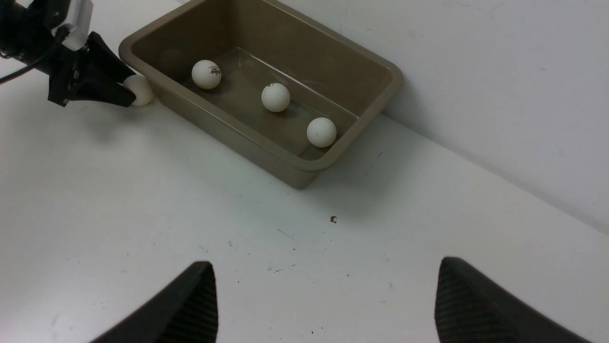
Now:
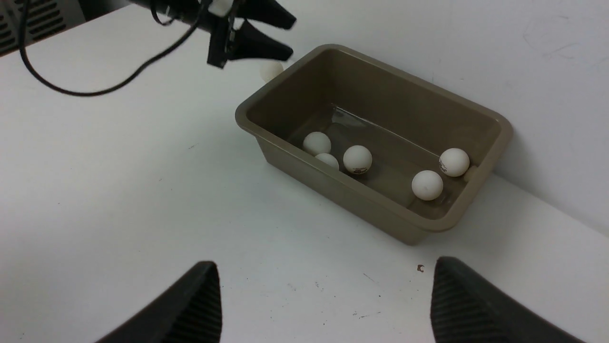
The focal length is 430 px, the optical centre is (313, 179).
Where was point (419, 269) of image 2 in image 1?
[332, 221]
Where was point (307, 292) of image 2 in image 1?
[220, 253]
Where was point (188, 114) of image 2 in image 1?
hidden
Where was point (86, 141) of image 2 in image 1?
out of view
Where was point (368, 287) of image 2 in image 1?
[283, 242]
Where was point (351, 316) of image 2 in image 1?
[266, 272]
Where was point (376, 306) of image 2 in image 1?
[290, 260]
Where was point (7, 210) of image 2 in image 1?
out of view
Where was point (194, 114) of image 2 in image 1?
hidden
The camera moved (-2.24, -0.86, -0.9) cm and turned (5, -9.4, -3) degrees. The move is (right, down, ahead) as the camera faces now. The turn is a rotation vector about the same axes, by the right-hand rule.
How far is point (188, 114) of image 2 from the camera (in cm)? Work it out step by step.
Match in image 1: hidden, so can't triangulate
Estimated depth ≈ 70.2 cm
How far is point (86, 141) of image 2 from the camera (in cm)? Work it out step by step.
Match in image 1: out of view, so can't triangulate
Estimated depth ≈ 65.1 cm
